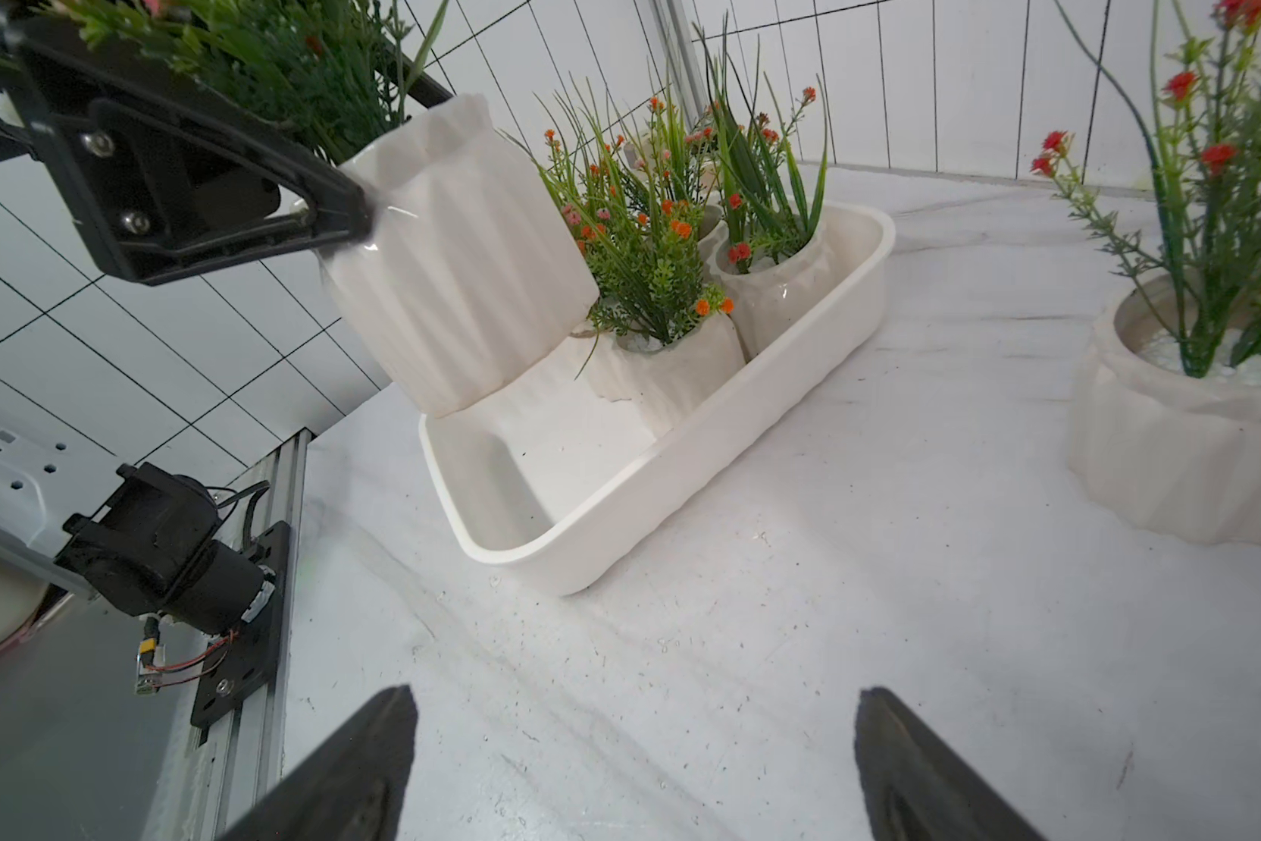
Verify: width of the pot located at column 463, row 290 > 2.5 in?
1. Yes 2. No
1.
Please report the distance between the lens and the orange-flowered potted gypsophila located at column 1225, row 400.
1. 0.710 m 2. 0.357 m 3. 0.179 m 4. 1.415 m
3.
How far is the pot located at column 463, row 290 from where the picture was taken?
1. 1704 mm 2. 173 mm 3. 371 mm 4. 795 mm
2.
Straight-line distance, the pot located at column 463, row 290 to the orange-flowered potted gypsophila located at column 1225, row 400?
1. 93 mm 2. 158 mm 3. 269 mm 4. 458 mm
3.
